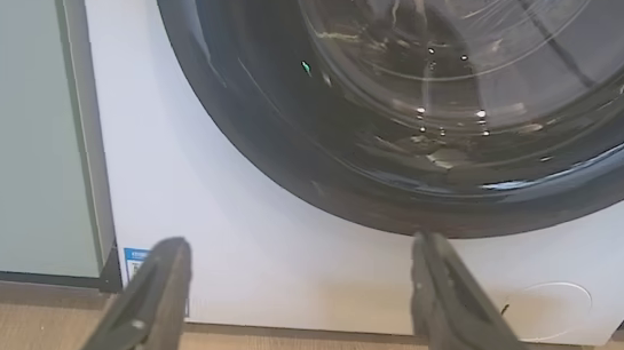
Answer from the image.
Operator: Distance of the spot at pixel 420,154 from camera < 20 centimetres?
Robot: No.
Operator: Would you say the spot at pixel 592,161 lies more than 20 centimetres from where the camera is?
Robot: Yes.
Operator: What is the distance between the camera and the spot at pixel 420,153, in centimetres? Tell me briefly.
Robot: From the lens, the spot at pixel 420,153 is about 48.2 centimetres away.
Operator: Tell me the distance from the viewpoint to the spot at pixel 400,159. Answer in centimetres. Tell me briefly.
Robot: Along the camera's viewing axis, the spot at pixel 400,159 is 48.2 centimetres out.
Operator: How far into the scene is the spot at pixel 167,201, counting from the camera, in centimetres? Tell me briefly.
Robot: Measured from the camera, the spot at pixel 167,201 is 54.1 centimetres away.
